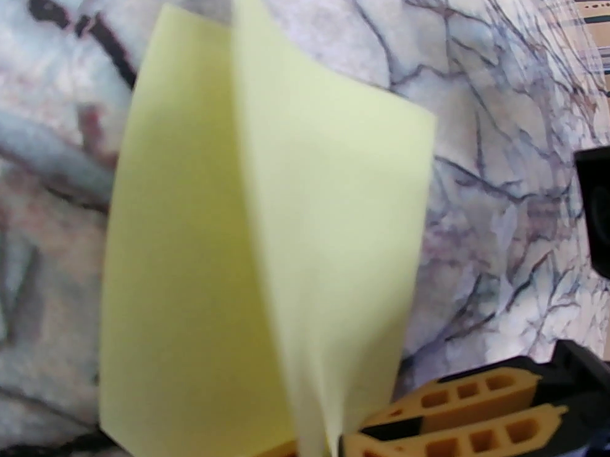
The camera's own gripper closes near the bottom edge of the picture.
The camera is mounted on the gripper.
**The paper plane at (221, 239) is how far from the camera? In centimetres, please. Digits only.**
9.0

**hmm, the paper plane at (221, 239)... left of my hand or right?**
left

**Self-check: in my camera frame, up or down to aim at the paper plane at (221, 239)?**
up

